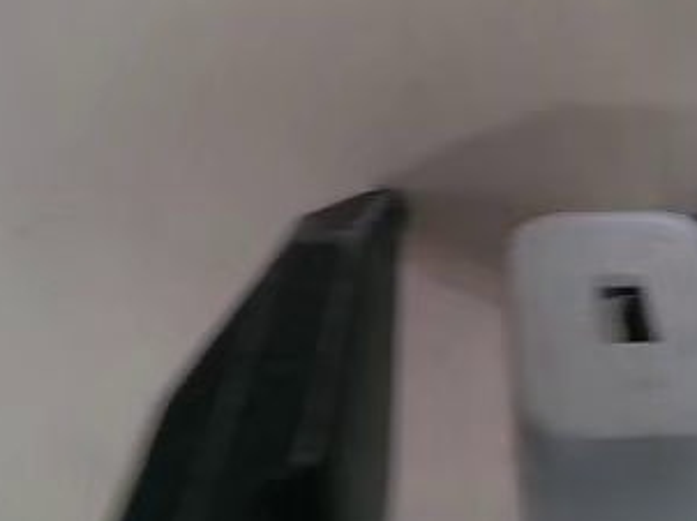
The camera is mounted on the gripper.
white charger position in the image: (642, 353)
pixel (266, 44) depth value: 10 centimetres
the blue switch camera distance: No blue switch in view
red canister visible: No
